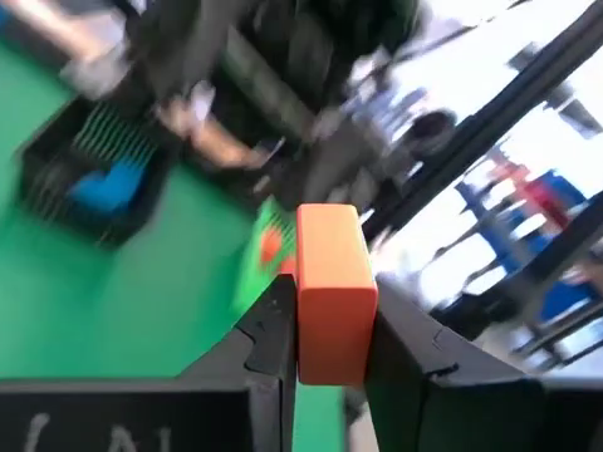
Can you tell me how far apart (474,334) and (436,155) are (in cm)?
31.9

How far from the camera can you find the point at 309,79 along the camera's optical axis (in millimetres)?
203

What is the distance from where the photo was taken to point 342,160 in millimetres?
196

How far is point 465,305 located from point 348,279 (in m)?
0.645

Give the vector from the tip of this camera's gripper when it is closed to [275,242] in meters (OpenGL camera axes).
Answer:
(-0.037, 0.000, -0.378)

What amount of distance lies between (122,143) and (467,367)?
450 mm

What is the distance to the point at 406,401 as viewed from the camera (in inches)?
2.91

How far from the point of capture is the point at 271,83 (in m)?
0.195

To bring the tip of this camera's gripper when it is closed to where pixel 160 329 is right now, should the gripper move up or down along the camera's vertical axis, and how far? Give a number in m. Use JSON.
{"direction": "down", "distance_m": 0.066}

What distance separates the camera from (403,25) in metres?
0.191

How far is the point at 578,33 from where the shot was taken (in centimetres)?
44.4

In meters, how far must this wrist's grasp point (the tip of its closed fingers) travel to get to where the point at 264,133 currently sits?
0.116

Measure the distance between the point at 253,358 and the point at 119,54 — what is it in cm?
64.6

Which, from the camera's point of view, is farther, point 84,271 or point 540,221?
point 540,221

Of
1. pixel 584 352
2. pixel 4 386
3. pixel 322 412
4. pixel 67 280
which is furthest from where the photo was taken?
pixel 584 352

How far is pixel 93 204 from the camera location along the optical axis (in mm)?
313

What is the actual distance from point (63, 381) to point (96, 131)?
1.480 feet

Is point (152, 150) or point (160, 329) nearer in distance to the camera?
point (160, 329)

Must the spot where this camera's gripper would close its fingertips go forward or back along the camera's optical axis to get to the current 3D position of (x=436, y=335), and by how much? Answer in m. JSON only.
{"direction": "back", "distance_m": 0.037}

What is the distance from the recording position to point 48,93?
0.448 meters

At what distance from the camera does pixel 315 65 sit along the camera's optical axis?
201 mm

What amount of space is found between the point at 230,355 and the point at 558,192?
401.5 centimetres

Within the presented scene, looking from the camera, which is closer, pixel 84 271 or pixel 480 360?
pixel 480 360

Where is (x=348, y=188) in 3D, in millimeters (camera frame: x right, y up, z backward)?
(23, 19, -206)

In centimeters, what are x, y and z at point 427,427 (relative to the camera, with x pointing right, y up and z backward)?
(2.0, -3.3, -6.6)

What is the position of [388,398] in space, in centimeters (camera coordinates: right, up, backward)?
(1.8, -3.5, -8.3)

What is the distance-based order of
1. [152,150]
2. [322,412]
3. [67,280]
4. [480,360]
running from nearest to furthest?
1. [480,360]
2. [67,280]
3. [322,412]
4. [152,150]
